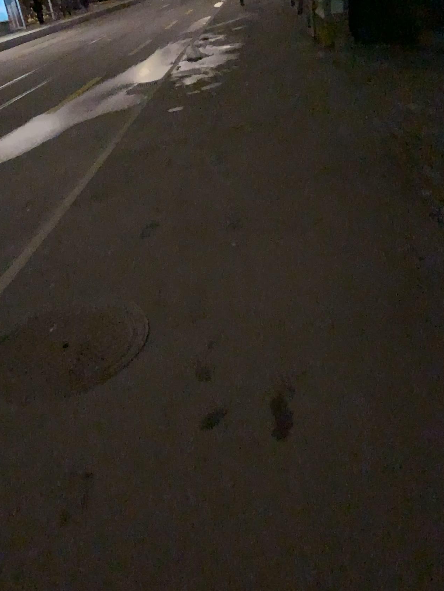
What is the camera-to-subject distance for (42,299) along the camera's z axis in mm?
2939

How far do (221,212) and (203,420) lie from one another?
75.2 inches

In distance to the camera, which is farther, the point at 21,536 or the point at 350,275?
the point at 350,275

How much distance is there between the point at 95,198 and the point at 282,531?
3.24 meters

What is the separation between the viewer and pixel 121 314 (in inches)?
104

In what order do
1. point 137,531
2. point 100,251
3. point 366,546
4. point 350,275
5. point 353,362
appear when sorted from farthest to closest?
point 100,251 → point 350,275 → point 353,362 → point 137,531 → point 366,546

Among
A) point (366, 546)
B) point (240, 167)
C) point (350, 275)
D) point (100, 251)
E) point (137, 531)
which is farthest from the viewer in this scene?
point (240, 167)

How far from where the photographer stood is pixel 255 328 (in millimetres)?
2348

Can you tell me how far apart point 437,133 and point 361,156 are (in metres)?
0.72

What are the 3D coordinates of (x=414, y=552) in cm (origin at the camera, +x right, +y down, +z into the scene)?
(48, 64, 138)

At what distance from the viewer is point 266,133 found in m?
4.97

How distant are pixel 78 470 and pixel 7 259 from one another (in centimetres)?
228

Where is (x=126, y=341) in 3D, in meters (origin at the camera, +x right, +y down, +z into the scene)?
(-0.42, 0.20, 2.44)

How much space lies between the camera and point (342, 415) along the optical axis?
6.00ft

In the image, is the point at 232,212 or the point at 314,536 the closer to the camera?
the point at 314,536

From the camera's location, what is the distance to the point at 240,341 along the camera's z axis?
228 cm

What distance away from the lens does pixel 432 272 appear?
8.19ft

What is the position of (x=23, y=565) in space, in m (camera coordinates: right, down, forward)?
(-0.54, 0.74, 1.54)

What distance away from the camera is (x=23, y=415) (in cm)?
212

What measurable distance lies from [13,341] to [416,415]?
1815 mm

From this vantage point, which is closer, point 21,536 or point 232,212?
point 21,536

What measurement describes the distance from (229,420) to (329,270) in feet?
3.51

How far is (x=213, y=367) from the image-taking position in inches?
85.3
